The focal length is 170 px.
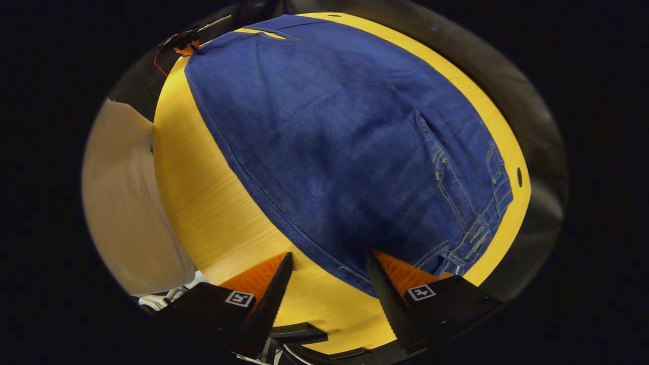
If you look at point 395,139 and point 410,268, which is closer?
point 410,268

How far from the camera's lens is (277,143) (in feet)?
0.46

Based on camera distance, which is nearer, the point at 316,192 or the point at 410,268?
the point at 410,268

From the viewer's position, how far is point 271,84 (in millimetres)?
142

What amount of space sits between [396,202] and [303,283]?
126 mm

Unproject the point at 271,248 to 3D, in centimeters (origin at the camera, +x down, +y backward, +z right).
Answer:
(6.4, -13.3, -4.9)

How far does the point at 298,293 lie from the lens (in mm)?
132

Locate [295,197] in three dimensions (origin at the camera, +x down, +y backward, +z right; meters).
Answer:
(0.011, -0.136, -0.025)

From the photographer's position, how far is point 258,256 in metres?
0.13

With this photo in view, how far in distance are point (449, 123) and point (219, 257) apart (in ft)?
1.07

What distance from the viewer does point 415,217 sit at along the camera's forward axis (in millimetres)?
138

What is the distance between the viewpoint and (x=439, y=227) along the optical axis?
137 mm

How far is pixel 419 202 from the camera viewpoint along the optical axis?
13.9 centimetres

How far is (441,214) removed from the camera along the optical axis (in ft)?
0.46

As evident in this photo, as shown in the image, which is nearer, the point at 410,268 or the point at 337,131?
the point at 410,268

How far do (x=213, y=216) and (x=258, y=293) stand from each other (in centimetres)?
10.4

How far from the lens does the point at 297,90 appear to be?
143 millimetres

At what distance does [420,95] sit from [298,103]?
15.6cm

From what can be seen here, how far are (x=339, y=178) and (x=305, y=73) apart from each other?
147 mm

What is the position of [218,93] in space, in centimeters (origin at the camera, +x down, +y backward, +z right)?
(-13.3, -13.8, -13.4)

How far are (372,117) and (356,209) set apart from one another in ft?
0.34
